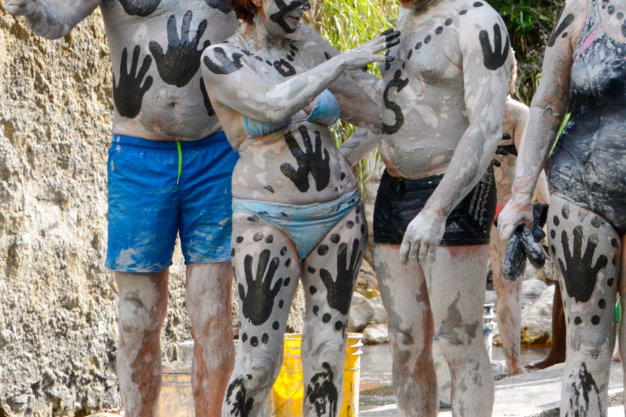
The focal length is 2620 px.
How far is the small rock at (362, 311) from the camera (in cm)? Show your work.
Endpoints: (360, 293), (355, 331)
Real size ≈ 32.0 cm
Size in pixels = √((360 - 355)² + (331 - 293)²) = 38 px
Depth = focal length · real size / size in pixels = 2620 · 32.0 / 38 = 2206.3 cm
